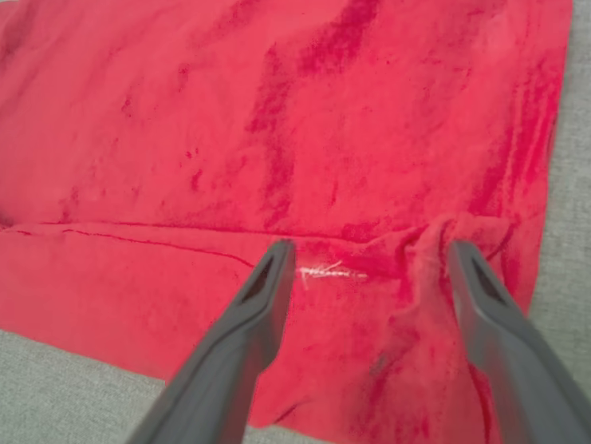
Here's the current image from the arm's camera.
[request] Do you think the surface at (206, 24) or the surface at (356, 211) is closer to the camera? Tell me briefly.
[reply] The surface at (356, 211) is nearer.
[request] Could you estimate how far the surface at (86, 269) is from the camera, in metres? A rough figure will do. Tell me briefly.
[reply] It's 0.21 m away.
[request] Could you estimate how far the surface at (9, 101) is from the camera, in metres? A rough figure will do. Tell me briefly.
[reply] That's 0.31 m.
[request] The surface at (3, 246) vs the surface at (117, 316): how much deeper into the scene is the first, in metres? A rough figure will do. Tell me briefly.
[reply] Around 0.04 m, I think.
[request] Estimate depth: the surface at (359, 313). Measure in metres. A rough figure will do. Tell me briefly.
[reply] Depth: 0.14 m.
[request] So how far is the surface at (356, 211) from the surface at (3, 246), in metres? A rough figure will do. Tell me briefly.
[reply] I get 0.20 m.
